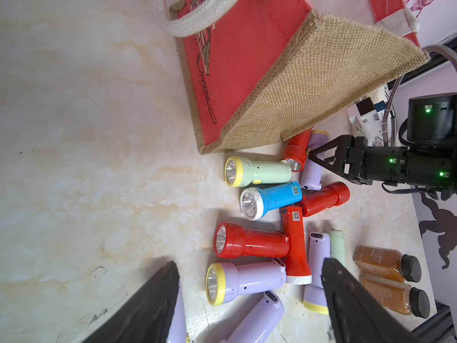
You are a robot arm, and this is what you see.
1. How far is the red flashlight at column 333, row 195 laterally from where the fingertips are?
17.2 centimetres right
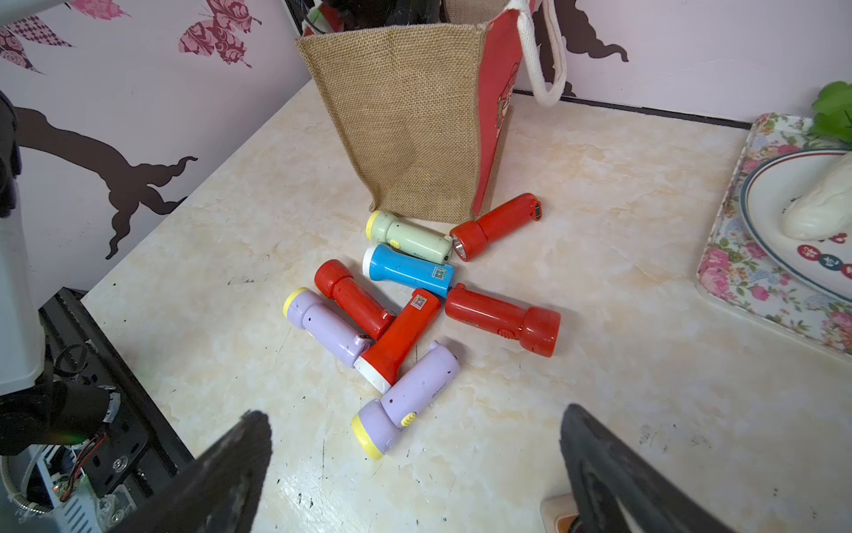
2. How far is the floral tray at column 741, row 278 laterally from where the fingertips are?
35.0 centimetres right
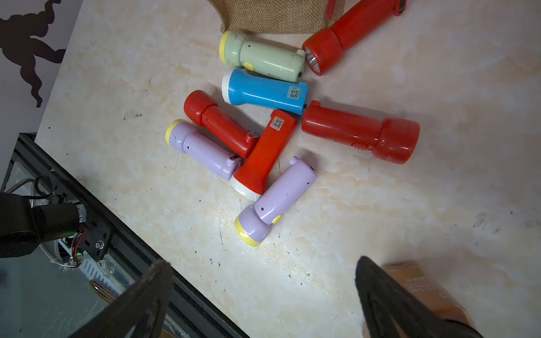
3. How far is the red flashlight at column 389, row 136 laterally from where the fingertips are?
13.2 centimetres right
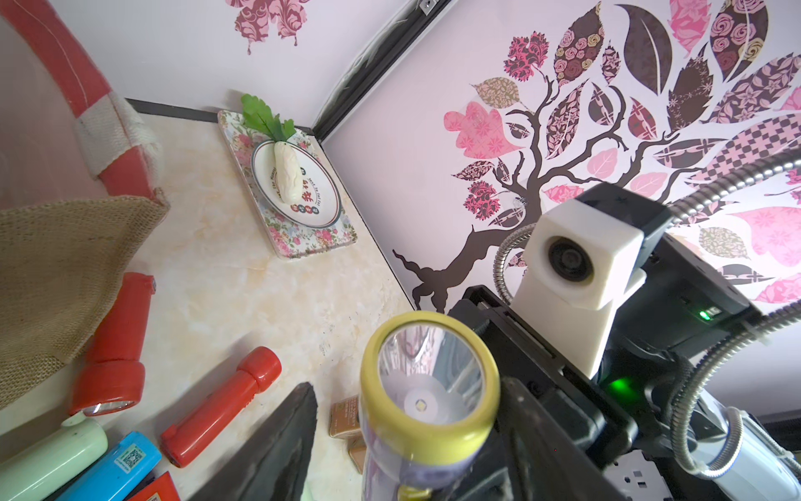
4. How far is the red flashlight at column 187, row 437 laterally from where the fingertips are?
20.6 centimetres left
